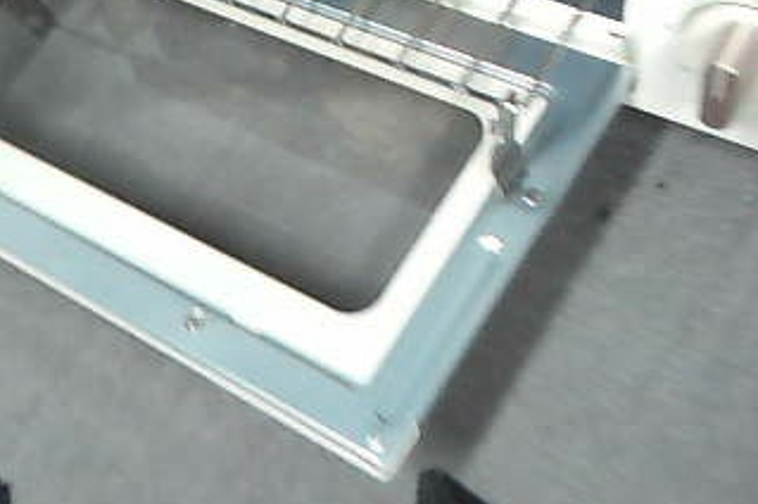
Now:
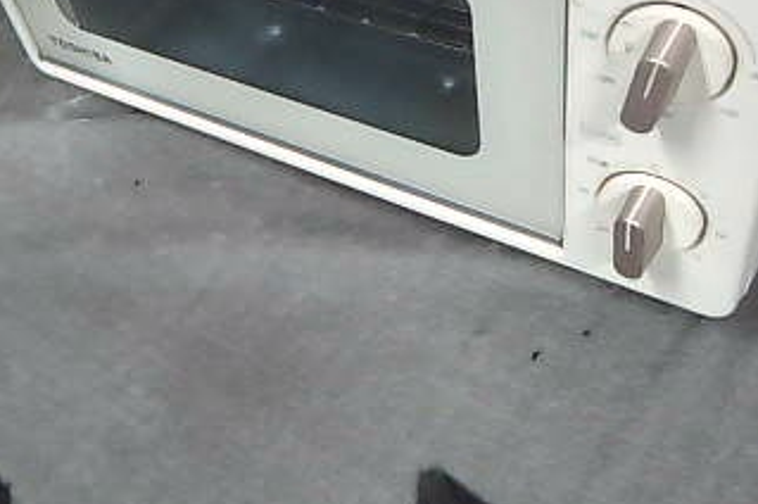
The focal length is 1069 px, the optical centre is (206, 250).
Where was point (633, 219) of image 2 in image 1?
[724, 62]
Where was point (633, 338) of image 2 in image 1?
[715, 189]
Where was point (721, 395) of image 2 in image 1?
out of view
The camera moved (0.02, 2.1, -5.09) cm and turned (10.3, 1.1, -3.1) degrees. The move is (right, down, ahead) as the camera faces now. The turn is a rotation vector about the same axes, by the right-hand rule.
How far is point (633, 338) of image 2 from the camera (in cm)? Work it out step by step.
Same point in image 1: (715, 189)
Lens distortion: small
Corrected for the turn = (715, 189) rotated by (-10.3, -1.1, 3.1) degrees = (691, 409)
Shift in y = 409 - 338 = 71 px
Pixels from centre = 409 - 250 = 159 px
Depth = (focal length * move down - pixels from centre * move ahead) / shift = (1069 * 2.1 - 159 * (-5.09)) / 71 = (2244.9 - (-809.31)) / 71 = 3054.21 / 71 = 43.0 cm
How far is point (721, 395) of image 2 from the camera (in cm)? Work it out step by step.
Same point in image 1: out of view, so can't triangulate
Estimated depth ≈ 40.7 cm
